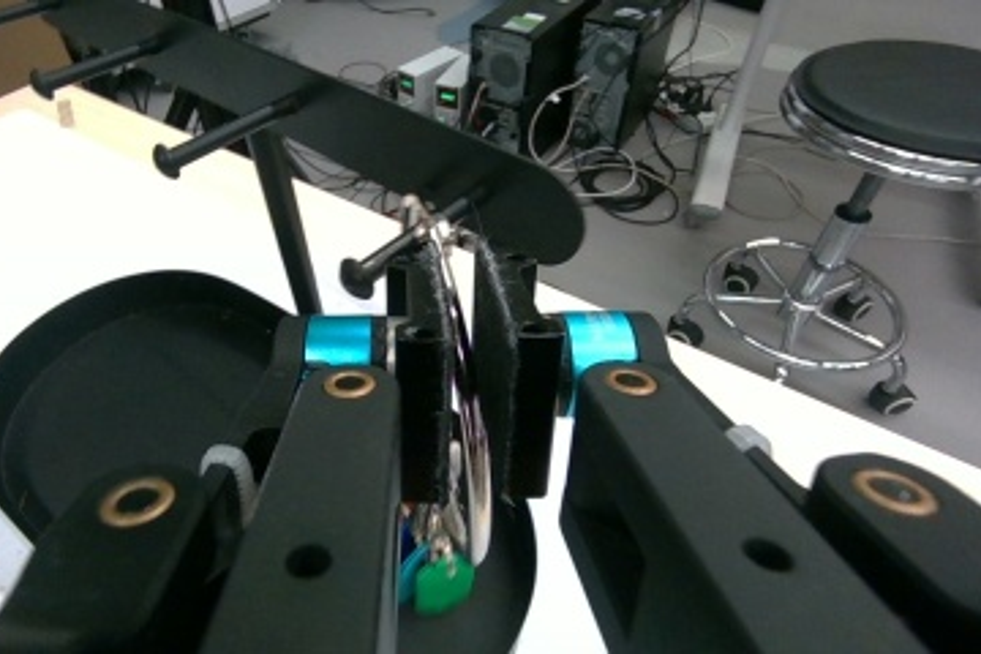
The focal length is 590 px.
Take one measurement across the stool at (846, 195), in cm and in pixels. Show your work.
Real size ≈ 52.1 cm
Edges: (789, 368), (898, 42)
Apparent size = √((898 - 789)² + (368 - 42)²) = 344 px
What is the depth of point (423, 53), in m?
2.12
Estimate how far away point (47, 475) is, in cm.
29.3
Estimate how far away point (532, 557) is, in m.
0.23
